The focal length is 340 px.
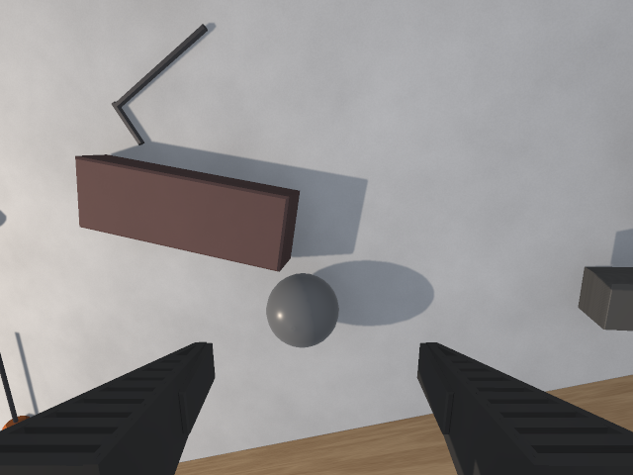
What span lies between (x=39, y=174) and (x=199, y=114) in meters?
0.132

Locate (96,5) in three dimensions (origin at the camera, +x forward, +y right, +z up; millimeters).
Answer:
(197, -128, 135)

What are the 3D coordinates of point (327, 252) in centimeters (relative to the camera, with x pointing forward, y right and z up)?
(21.0, 0.7, -1.0)

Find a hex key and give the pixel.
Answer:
(152, 75)

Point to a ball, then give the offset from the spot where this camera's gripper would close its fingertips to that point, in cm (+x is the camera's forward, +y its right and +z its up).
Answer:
(302, 310), offset (5.5, -0.7, 0.6)

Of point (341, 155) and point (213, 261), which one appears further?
point (213, 261)

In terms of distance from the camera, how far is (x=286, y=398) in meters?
0.247

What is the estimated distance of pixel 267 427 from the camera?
10.14 inches

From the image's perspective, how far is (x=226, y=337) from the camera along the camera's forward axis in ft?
0.796

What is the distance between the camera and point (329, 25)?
17.6 centimetres

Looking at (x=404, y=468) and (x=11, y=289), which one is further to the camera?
(x=404, y=468)

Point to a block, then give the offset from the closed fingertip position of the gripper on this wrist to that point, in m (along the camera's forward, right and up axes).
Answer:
(187, 210), offset (0.068, -0.073, 0.060)

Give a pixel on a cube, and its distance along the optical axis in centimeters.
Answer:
(608,297), 16.3 centimeters

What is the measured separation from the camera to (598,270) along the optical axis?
17.7cm

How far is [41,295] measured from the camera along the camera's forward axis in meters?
0.267

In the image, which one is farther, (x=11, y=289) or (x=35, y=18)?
(x=11, y=289)

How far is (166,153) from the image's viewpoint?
0.701 feet

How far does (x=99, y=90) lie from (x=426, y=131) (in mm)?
200

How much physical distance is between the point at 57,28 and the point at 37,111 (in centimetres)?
5.5

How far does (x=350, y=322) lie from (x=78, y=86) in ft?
0.750

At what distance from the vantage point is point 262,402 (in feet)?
0.827
